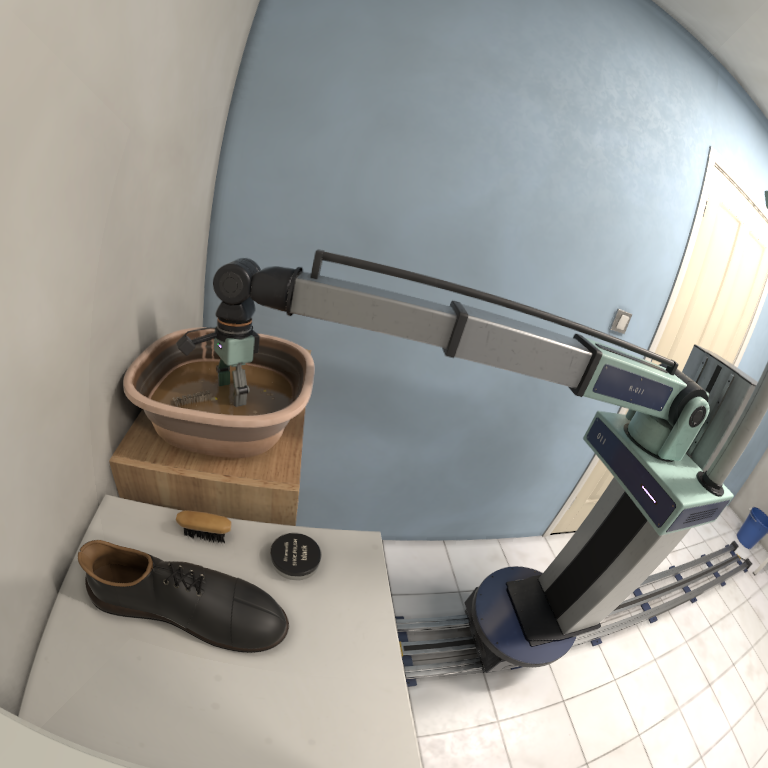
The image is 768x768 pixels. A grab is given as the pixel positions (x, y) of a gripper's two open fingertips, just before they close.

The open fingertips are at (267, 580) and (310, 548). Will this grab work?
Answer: No

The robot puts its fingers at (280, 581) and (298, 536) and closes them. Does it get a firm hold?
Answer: Yes

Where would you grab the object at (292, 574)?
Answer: [[265, 555], [325, 562]]

